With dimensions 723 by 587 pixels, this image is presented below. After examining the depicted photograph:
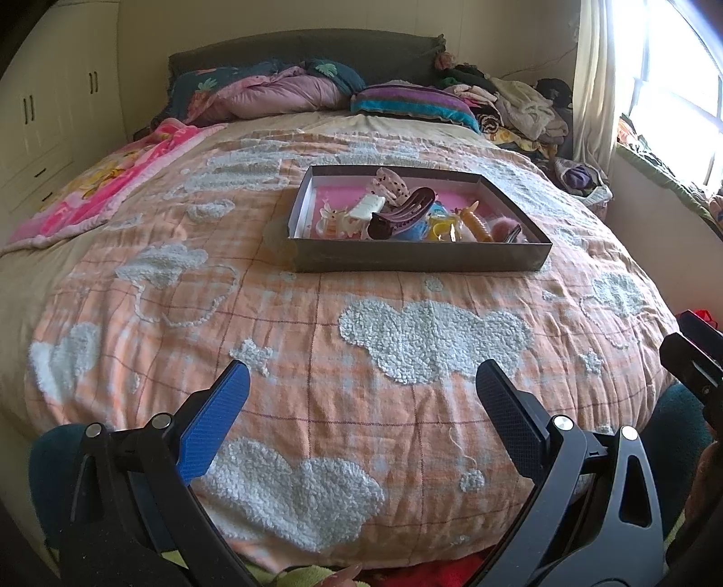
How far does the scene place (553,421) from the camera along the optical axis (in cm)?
6.3

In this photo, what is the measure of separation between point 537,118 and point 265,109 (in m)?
1.602

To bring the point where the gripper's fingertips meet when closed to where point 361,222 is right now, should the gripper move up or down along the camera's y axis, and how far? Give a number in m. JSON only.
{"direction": "up", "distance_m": 0.103}

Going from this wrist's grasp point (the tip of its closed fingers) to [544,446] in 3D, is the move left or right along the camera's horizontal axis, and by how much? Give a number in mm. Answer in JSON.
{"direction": "right", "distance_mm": 52}

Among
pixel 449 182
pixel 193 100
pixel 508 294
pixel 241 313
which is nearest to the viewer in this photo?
pixel 241 313

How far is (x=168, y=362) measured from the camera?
191mm

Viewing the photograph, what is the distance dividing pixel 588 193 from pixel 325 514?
177.1cm

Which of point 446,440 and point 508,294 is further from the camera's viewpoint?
point 508,294

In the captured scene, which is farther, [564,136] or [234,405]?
[564,136]

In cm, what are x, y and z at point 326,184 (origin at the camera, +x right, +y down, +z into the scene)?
(-5.7, -17.0, 43.3)

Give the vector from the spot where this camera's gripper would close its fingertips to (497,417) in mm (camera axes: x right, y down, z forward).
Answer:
(51, 14, -44)

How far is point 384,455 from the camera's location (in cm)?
16.2

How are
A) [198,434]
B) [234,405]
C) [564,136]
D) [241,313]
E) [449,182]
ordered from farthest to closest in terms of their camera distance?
1. [564,136]
2. [449,182]
3. [241,313]
4. [234,405]
5. [198,434]

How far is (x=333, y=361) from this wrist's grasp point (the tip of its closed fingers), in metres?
0.083

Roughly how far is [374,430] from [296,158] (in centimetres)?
55.6

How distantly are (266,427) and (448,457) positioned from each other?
12.9 centimetres

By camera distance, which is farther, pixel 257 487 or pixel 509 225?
pixel 509 225

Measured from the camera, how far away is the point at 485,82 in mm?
1396

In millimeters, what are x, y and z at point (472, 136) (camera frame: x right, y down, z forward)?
(449, -607, 932)

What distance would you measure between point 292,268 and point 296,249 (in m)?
0.026

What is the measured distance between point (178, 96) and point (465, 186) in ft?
4.676

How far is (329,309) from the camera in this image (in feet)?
0.792

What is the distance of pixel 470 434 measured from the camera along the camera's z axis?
0.170m

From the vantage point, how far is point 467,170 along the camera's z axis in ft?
1.878

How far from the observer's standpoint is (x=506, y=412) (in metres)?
0.081

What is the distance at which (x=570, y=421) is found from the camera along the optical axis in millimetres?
61

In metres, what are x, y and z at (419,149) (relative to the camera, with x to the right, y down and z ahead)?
(0.157, -0.375, 0.676)
